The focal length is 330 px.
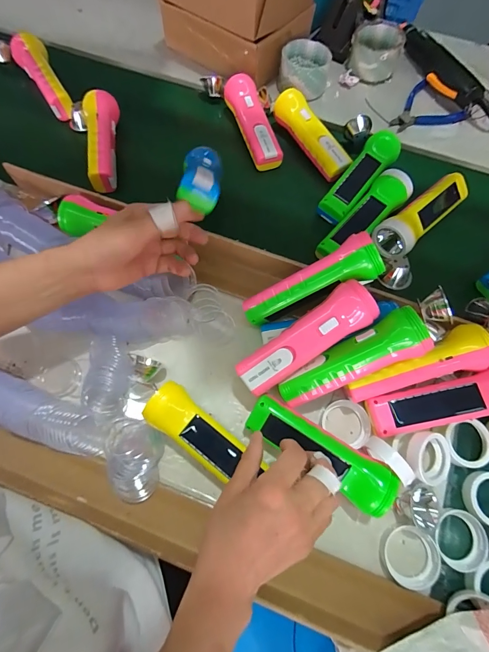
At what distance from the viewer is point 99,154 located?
1.533ft

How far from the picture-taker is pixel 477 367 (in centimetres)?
35.7

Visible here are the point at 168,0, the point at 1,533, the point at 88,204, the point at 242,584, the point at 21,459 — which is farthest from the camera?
the point at 168,0

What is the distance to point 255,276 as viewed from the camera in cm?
44.8

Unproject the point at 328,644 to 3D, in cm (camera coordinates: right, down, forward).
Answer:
(22.6, 86.0, 90.3)

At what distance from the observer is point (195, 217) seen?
37.7 cm

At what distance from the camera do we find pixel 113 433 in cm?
37.3

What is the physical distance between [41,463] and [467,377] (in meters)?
0.467

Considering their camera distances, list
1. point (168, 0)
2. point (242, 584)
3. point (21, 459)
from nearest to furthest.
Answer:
point (242, 584)
point (21, 459)
point (168, 0)

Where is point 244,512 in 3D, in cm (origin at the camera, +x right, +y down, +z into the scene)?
(0.0, 14.0, 25.1)

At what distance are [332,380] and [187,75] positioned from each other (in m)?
0.588

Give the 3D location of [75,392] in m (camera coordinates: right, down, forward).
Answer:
(-0.197, 0.077, 0.390)

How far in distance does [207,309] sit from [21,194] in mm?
317

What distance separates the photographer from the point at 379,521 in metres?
0.354

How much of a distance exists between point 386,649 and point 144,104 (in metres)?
0.783

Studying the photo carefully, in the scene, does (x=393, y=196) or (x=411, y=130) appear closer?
(x=393, y=196)

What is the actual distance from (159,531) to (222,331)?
22.4 cm

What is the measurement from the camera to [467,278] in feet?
1.563

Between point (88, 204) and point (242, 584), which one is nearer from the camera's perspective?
point (242, 584)

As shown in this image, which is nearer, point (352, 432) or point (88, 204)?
point (352, 432)

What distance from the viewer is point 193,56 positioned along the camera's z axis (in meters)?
0.610

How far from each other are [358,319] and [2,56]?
751 mm

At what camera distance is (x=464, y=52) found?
2.250 ft
